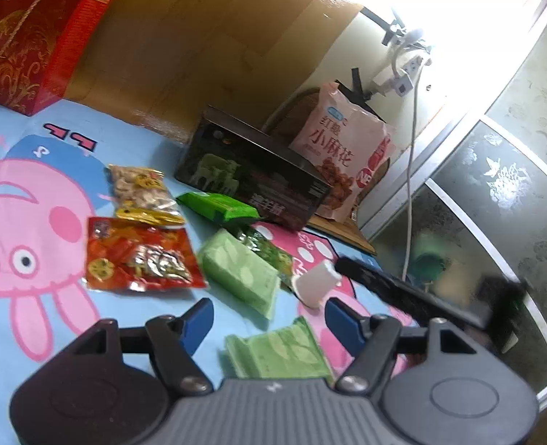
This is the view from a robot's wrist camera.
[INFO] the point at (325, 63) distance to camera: 45 cm
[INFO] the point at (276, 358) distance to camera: 17 cm
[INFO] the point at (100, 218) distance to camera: 18 cm
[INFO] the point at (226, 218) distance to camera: 25 cm
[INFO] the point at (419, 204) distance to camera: 67 cm
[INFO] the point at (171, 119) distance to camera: 41 cm
